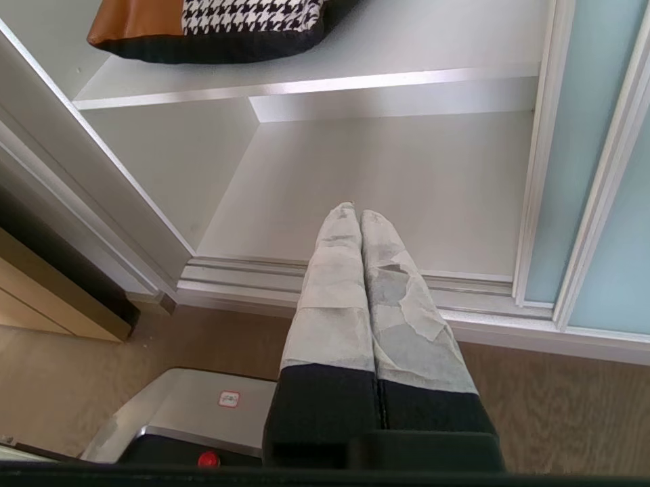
point [500, 391] camera distance - 30.1 inches.
proximity winner point [116, 36] vs point [126, 363] - Point [116, 36].
more distant of point [190, 34] / point [556, 38] - Point [190, 34].
depth gap point [79, 228] vs point [128, 95] - 6.6 inches.
measured distance point [126, 363] to point [190, 34] - 30.0 inches.
